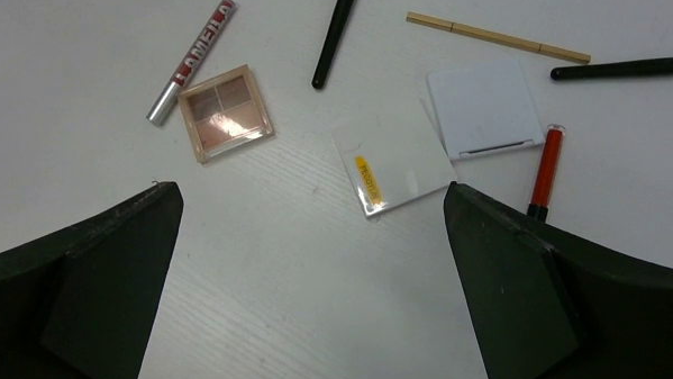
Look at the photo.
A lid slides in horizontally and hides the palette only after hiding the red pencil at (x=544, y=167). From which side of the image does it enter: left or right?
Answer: right
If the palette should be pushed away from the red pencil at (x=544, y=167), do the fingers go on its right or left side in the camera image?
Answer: right
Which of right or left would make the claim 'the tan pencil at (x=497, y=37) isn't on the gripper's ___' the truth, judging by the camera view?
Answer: left
